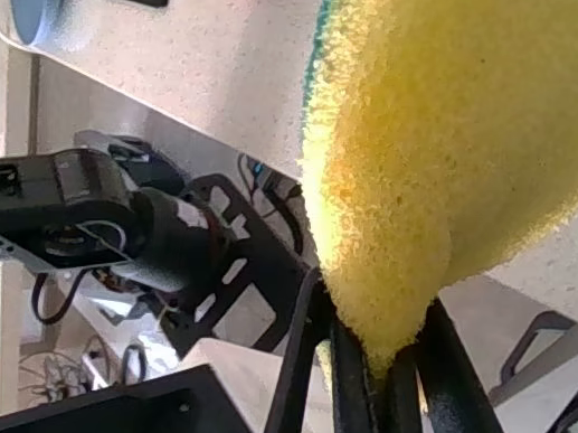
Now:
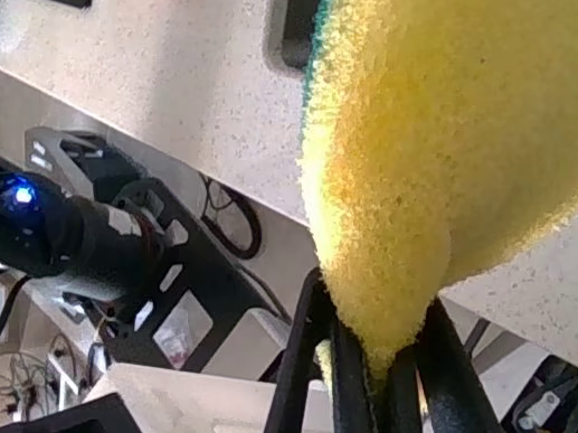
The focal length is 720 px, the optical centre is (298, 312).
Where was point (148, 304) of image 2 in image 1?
[210, 297]
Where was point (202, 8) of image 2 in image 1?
[282, 8]
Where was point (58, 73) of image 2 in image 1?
[129, 71]
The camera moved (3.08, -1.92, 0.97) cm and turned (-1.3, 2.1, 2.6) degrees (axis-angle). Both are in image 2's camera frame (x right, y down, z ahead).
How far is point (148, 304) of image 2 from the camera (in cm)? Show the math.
Match in image 1: (210, 297)
Lens distortion: small
Without the rotation = (210, 297) rotated by (1.3, -2.1, -2.6) degrees = (182, 285)
Parallax in x = 182 - 148 = 34 px
Pixels from centre = 182 - 298 = -116 px
Depth = (focal length · move right - pixels from centre · move ahead) / parallax = (720 · 3.08 - (-116) · 0.97) / 34 = (2217.6 - (-112.52)) / 34 = 2330.12 / 34 = 68.5 cm
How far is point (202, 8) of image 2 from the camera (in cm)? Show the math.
Match in image 1: (282, 8)
Lens distortion: small
Without the rotation = (282, 8) rotated by (1.3, -2.1, -2.6) degrees = (241, -10)
Parallax in x = 241 - 202 = 39 px
Pixels from centre = 241 - 298 = -57 px
Depth = (focal length · move right - pixels from centre · move ahead) / parallax = (720 · 3.08 - (-57) · 0.97) / 39 = (2217.6 - (-55.29)) / 39 = 2272.89 / 39 = 58.3 cm
